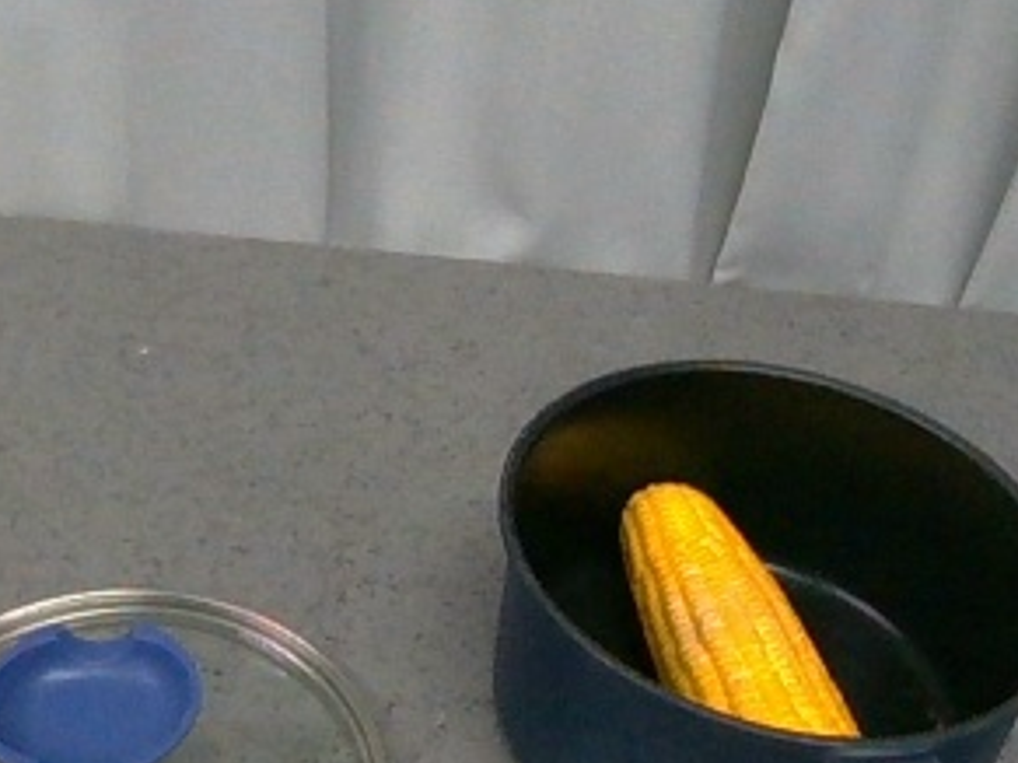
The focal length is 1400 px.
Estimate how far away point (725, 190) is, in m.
0.69
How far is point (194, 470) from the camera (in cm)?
56.0
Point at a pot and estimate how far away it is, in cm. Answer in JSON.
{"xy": [925, 572], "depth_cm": 47.8}
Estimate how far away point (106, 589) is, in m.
0.50
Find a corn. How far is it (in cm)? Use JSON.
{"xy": [725, 631], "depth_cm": 41.7}
